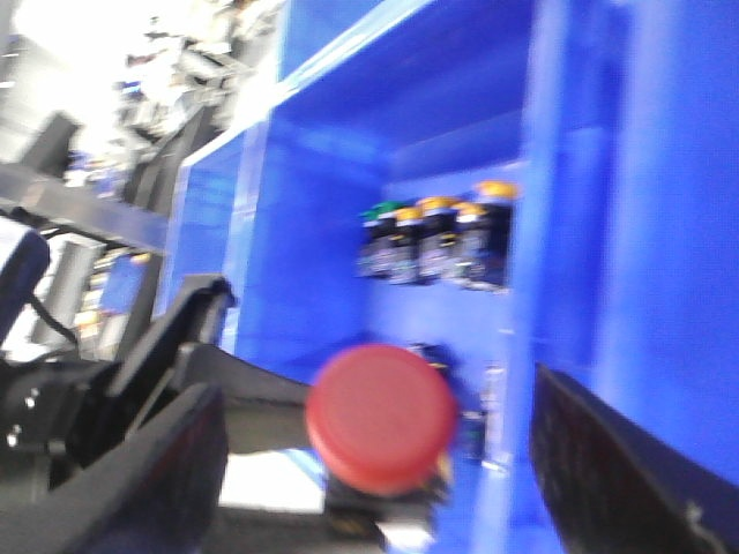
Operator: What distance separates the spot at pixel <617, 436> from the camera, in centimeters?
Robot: 8.5
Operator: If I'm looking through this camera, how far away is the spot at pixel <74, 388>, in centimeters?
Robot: 16.9
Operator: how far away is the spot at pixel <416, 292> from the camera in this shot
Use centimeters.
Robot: 58.7
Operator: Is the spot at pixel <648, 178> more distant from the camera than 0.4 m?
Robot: no
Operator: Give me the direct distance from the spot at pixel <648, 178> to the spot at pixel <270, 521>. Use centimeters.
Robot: 17.0
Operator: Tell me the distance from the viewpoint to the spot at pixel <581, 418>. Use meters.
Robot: 0.093
